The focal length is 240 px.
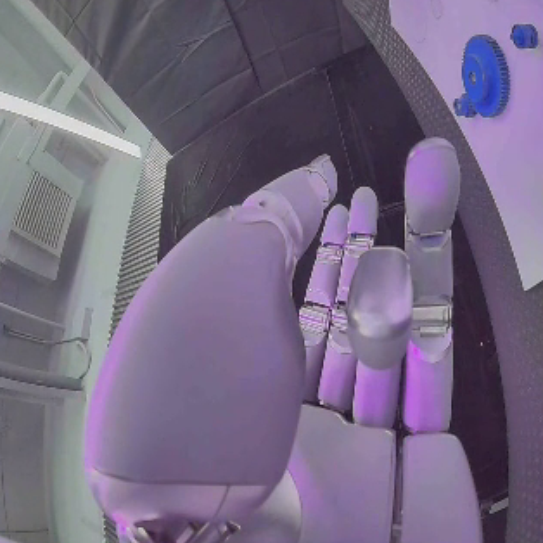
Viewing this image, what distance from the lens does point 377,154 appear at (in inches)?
29.98

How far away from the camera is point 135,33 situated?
820 mm

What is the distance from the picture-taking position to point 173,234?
113.1 centimetres

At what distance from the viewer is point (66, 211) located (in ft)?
4.714

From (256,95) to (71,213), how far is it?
5.323ft

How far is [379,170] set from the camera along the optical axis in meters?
0.745

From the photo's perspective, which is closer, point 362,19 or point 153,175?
point 362,19

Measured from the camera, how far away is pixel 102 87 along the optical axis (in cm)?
182.4

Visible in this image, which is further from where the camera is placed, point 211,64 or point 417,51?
point 211,64

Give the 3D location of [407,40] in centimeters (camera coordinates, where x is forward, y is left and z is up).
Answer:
(25.0, -20.3, 27.5)

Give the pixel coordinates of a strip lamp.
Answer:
(19, 104)

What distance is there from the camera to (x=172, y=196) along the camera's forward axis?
1.247 m

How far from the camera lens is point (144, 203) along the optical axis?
136.7cm

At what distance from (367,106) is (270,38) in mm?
559

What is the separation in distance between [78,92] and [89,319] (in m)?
1.977

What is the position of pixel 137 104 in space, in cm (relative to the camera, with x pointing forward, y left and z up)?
(110.6, 78.2, 77.6)

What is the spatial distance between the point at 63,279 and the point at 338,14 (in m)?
2.414
